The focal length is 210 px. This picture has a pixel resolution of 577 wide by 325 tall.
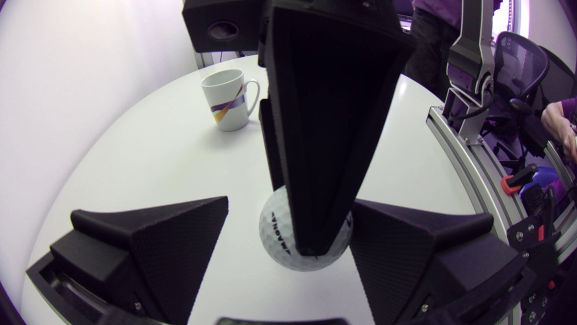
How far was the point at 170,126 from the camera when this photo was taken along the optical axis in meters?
0.421

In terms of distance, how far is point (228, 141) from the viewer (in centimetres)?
35.9

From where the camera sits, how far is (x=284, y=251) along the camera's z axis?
8.2 cm

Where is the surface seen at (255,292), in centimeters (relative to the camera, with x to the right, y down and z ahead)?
(-3.2, 13.3, 18.0)

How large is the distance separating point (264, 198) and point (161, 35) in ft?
3.062

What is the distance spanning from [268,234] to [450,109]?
371 millimetres

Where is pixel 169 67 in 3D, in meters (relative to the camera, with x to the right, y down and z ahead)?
(-0.574, -0.446, 0.802)

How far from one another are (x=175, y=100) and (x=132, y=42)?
387 mm

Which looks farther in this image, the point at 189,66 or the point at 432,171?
the point at 189,66

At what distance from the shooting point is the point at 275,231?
0.084 metres

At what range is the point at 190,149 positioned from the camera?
0.353m

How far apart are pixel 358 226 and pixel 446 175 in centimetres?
26.8

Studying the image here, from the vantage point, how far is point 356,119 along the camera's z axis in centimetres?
5.7

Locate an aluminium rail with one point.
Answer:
[472, 166]

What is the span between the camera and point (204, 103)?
482 millimetres

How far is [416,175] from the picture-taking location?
26.4cm

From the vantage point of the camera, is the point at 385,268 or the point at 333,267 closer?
the point at 385,268
